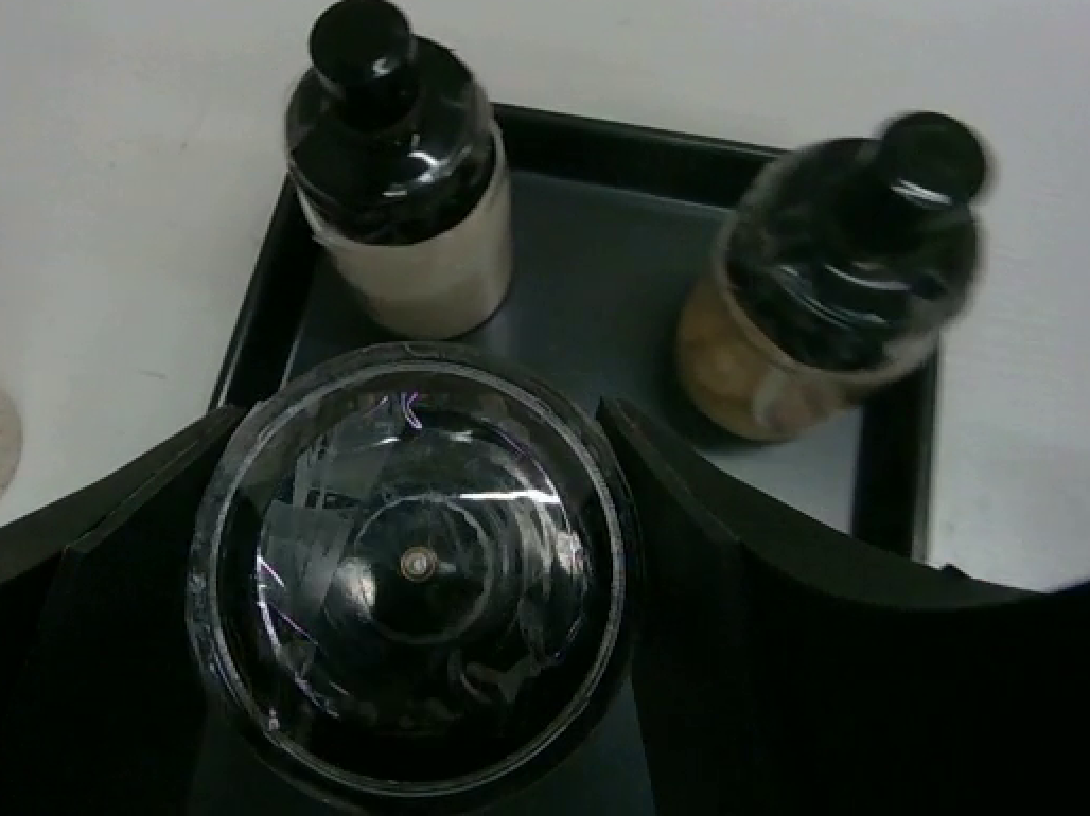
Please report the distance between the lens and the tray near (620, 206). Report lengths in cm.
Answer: About 32.8 centimetres
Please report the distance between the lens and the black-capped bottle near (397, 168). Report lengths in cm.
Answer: About 21.7 centimetres
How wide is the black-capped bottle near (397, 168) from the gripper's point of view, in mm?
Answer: About 57 millimetres
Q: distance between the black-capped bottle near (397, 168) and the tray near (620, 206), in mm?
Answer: About 137 millimetres
